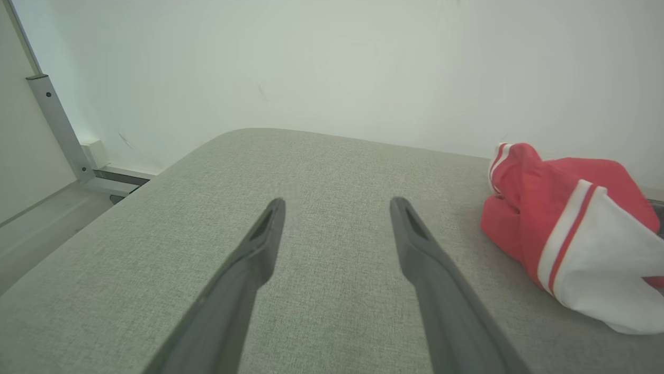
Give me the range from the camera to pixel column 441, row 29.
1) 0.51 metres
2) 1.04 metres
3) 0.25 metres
1
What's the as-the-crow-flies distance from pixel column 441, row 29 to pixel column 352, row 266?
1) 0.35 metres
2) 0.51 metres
2
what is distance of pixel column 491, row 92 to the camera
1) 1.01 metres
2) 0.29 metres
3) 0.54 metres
3
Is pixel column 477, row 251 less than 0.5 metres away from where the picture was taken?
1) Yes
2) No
1
